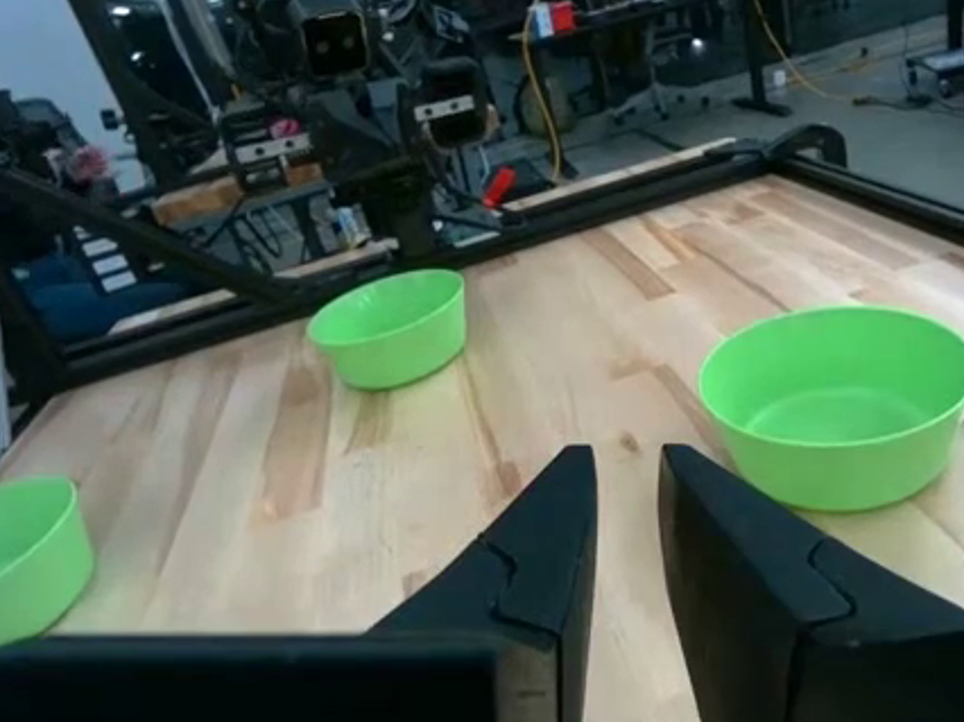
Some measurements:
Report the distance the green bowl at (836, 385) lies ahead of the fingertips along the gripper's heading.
260mm.
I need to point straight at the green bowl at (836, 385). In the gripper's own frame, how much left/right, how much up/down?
The gripper should go 127mm to the right and 93mm down.
